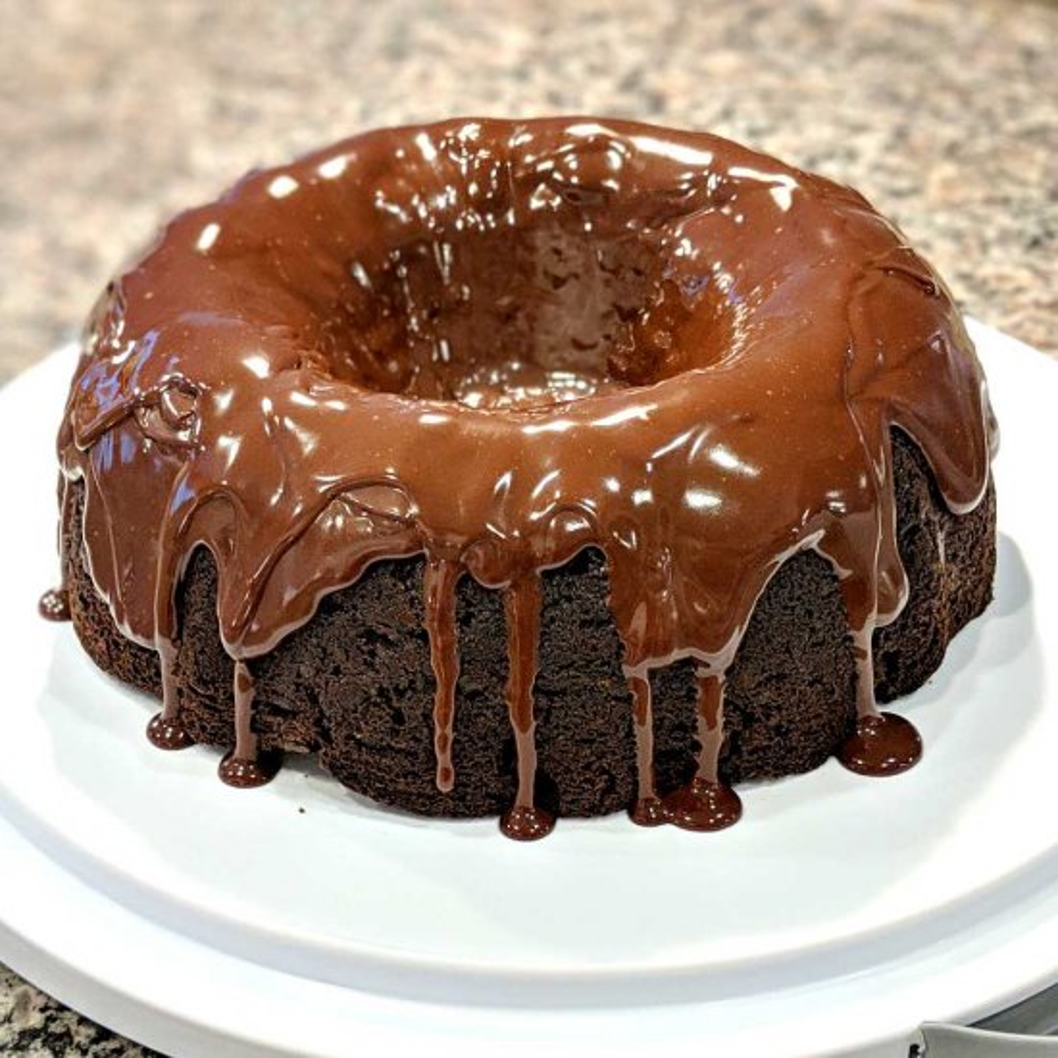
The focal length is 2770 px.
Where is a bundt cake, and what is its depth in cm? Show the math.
Pixel: (528, 472)
Edge pixels: (66, 472), (989, 479)
Size in pixels = sqrt((989 - 66)^2 + (479 - 472)^2) = 923 px
Actual size ≈ 24.5 cm
Depth = focal length * actual size / size in pixels = 2770 * 24.5 / 923 = 73.5 cm
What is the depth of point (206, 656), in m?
0.747
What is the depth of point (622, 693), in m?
0.722
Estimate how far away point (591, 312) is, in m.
0.856
